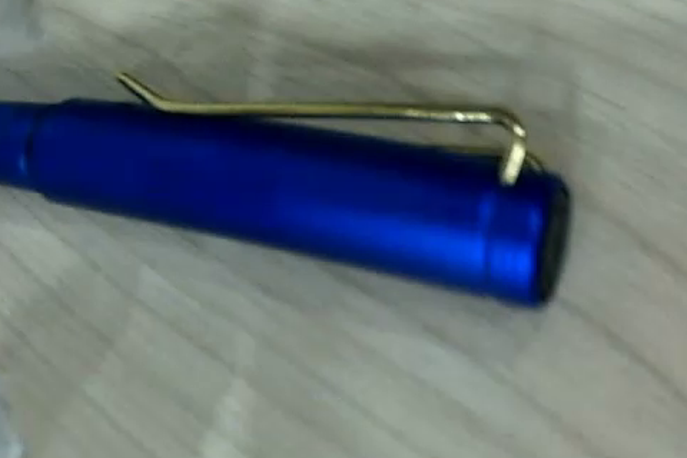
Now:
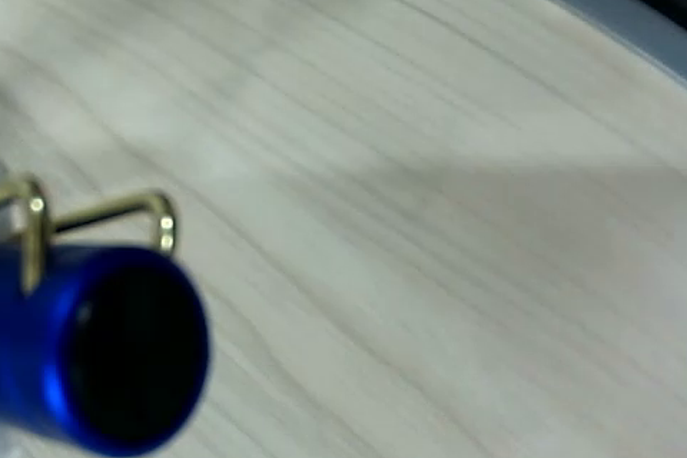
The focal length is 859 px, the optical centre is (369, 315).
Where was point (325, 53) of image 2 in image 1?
out of view
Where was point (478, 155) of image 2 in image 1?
out of view
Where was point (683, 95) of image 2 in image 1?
out of view
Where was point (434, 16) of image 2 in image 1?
out of view
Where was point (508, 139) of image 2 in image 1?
out of view
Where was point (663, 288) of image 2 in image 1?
out of view
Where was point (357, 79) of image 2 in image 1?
out of view
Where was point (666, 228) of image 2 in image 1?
out of view
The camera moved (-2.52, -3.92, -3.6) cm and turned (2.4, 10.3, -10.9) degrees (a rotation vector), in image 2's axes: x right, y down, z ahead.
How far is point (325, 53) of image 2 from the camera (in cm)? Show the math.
Same point in image 1: out of view, so can't triangulate
Depth by eye ≈ 10.7 cm
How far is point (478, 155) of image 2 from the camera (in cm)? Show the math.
Same point in image 1: out of view, so can't triangulate
Depth by eye ≈ 10.2 cm
